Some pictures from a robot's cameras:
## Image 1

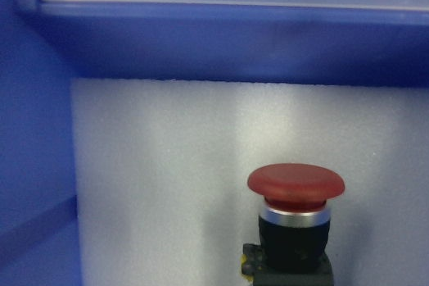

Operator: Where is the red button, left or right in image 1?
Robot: right
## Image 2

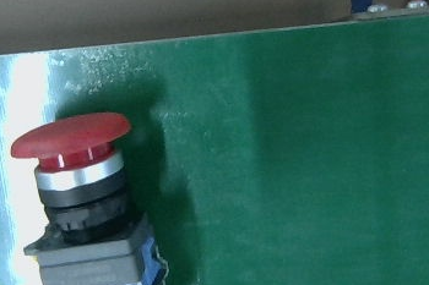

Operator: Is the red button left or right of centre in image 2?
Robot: left
